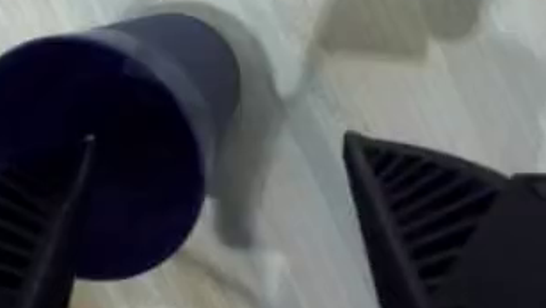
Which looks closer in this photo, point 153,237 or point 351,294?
point 153,237

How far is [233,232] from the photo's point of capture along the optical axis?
1.001 ft

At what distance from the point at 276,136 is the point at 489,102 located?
87 mm

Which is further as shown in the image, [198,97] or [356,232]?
[356,232]

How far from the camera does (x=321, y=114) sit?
27.9 centimetres

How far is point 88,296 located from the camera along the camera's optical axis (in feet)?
1.091

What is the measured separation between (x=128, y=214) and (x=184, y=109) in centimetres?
6.8

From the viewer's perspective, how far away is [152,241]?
20.5cm

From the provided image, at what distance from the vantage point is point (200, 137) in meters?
0.180

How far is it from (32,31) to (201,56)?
10.6 cm

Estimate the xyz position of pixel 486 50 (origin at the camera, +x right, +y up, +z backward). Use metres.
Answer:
(0.082, 0.040, -0.259)

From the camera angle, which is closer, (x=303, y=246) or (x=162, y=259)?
(x=162, y=259)

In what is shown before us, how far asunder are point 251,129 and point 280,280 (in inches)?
2.93

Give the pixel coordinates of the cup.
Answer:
(102,146)

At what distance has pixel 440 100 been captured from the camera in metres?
0.269

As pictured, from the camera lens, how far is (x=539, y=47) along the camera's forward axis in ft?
0.839

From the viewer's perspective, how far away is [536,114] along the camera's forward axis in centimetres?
26.5

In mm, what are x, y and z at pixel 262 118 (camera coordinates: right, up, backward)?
(-5, 16, -283)
